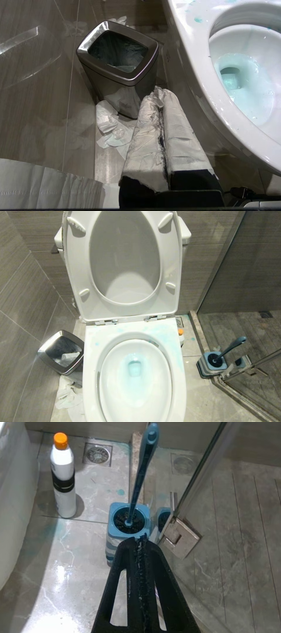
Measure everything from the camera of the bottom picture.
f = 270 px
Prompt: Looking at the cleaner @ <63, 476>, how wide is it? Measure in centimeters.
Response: Approximately 5.9 cm.

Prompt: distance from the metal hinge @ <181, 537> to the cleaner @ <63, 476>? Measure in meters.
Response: roughly 0.354 m

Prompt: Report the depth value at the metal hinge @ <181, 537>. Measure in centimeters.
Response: Estimated at 49.6 cm.

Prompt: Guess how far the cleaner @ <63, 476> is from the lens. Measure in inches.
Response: The camera is 26.8 in from the cleaner @ <63, 476>.

